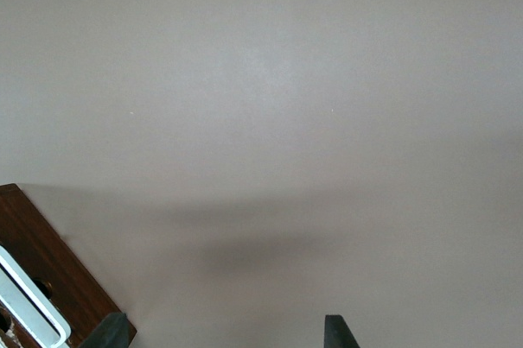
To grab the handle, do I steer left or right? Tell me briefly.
I'd say left.
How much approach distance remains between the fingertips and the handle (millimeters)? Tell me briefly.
262 millimetres from the fingertips.
